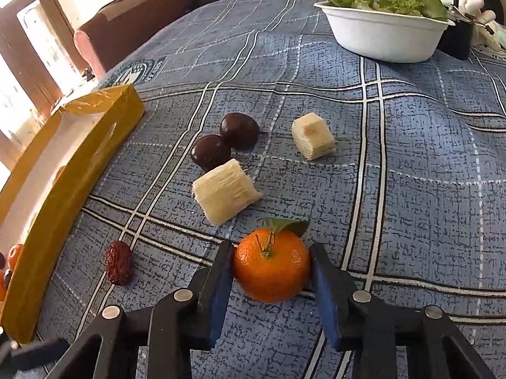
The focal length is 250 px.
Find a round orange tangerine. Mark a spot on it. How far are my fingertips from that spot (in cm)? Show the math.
Where the fingertips would meet: pixel (271, 252), depth: about 12.9 cm
Round orange tangerine: pixel (271, 265), depth: about 10.0 cm
Forward = object depth - fingertip depth = 10.0 - 12.9 = -2.9 cm
Right of the fingertips: about 0.0 cm
Down from the fingertips: about -0.3 cm
Straight-line distance = sqrt(forward^2 + right^2 + down^2) = sqrt((-2.9)^2 + 0.0^2 + (-0.3)^2) = 2.9 cm
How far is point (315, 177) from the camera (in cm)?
15.6
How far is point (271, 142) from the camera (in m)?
0.182
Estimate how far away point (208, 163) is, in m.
0.163
